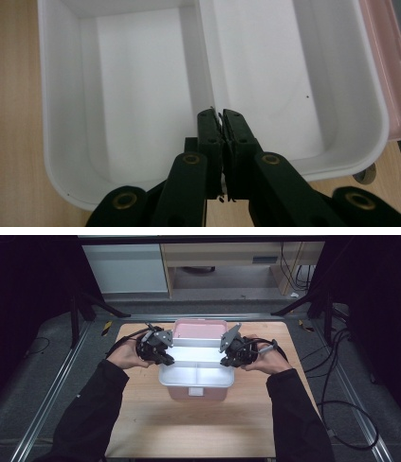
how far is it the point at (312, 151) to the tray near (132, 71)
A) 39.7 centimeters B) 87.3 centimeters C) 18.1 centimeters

C) 18.1 centimeters

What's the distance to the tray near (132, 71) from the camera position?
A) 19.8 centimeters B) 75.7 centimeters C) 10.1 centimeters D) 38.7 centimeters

A) 19.8 centimeters

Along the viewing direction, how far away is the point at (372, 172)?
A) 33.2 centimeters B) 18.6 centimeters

A) 33.2 centimeters

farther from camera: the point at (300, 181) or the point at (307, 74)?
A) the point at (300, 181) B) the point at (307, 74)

B) the point at (307, 74)

